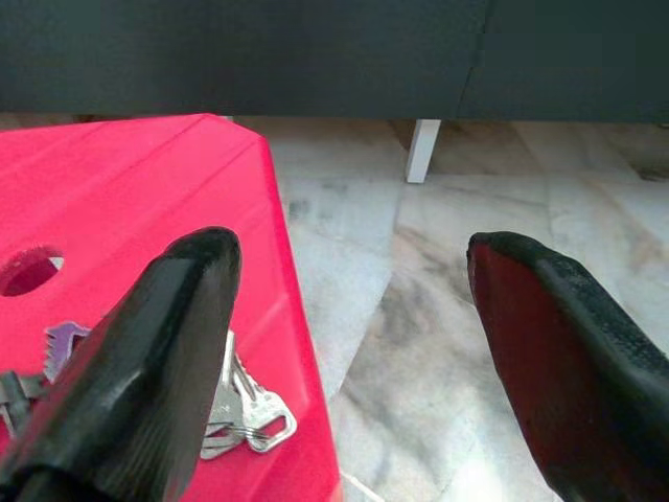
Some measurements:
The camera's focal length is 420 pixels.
Range to the point at (523, 279)?
[a] 7.4 cm
[b] 5.3 cm
[c] 3.7 cm
[d] 10.4 cm
[a] 7.4 cm

How far back from the lens is the point at (353, 426)?
[a] 40.8 cm
[b] 59.3 cm
[b] 59.3 cm

depth of the point at (304, 336)
[a] 18.0 cm
[b] 2.9 cm
[c] 5.3 cm
[d] 9.8 cm
[a] 18.0 cm

How do the point at (530, 445) and the point at (108, 189) compare, which is closer to the camera?
[a] the point at (108, 189)
[b] the point at (530, 445)
[b] the point at (530, 445)

Find which of the point at (524, 420) and the point at (270, 434) lies farther from the camera.
[a] the point at (524, 420)
[b] the point at (270, 434)
[b] the point at (270, 434)

